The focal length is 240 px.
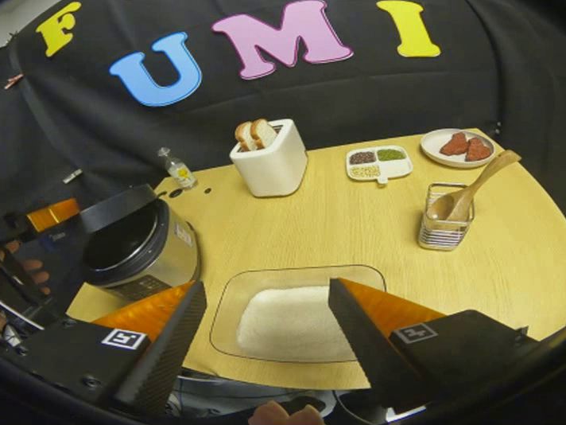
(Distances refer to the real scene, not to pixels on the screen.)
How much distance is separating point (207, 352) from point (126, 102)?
2.986ft

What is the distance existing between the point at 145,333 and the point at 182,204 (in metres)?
0.687

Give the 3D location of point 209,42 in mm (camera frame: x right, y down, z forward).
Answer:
(-198, -556, 492)

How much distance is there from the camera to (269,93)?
2.118ft

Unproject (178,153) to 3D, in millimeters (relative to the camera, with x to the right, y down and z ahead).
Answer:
(-401, -258, 843)

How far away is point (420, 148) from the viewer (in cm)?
57.1

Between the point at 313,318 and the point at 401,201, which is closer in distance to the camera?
the point at 313,318

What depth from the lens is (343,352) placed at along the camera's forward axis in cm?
26.8

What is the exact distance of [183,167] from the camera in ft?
2.334

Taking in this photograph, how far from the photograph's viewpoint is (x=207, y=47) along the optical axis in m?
0.506

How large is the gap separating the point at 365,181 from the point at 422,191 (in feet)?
0.476

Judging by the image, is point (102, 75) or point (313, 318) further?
point (102, 75)

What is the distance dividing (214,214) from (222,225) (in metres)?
0.067

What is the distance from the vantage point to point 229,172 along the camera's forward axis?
30.76 inches

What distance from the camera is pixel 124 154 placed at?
2.710 ft

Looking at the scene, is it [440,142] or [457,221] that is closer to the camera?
[457,221]

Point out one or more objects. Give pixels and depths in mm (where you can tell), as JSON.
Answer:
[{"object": "plate", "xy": [460, 148]}, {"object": "toaster", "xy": [273, 164], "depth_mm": 520}, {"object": "shallow clear tray", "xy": [229, 295]}, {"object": "wooden spoon", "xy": [471, 188]}, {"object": "small bottle", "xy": [177, 171], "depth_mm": 702}, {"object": "wire chopstick holder", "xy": [443, 224]}]

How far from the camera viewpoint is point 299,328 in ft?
1.050
